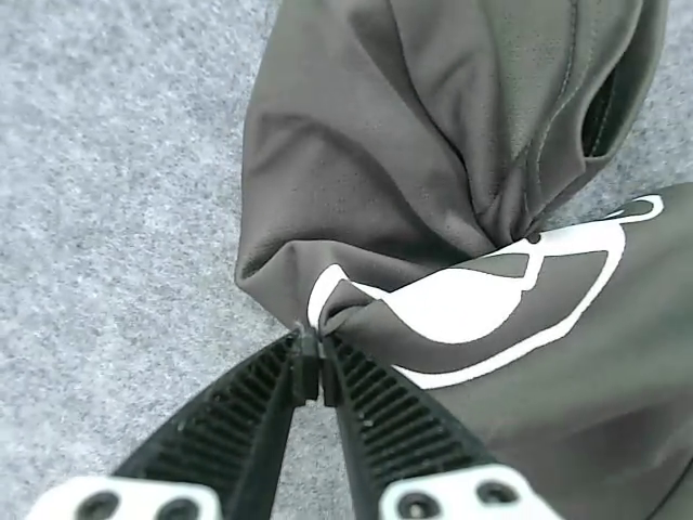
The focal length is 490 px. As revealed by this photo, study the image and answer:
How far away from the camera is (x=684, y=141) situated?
15.9 cm

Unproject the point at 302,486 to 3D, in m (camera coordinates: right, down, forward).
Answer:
(-0.013, 0.092, 0.198)

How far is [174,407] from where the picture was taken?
186 mm

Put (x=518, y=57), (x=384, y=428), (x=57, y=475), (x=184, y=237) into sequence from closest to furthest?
(x=384, y=428) < (x=518, y=57) < (x=184, y=237) < (x=57, y=475)

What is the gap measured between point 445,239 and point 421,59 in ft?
0.18

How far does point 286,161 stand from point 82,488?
0.336 feet

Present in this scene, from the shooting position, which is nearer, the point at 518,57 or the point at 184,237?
the point at 518,57

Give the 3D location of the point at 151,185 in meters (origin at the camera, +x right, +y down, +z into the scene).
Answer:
(-0.060, -0.023, 0.161)

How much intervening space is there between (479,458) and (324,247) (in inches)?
3.15

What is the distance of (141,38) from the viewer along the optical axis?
0.484ft

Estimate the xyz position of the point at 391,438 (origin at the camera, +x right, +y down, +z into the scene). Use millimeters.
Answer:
(10, 32, 88)

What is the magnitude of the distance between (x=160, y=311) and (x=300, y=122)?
83 mm

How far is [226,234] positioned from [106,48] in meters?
0.07

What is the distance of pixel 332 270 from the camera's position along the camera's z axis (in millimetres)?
144

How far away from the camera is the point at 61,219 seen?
16.3 cm

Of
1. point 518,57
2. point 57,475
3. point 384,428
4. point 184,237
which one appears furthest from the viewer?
point 57,475

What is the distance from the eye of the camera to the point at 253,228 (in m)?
0.15

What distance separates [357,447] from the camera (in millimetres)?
87

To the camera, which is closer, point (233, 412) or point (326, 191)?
point (233, 412)

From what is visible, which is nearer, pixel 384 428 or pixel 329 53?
pixel 384 428

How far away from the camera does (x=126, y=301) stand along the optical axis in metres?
0.17

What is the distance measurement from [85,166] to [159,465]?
11.2 cm

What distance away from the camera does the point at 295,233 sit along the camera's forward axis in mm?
153
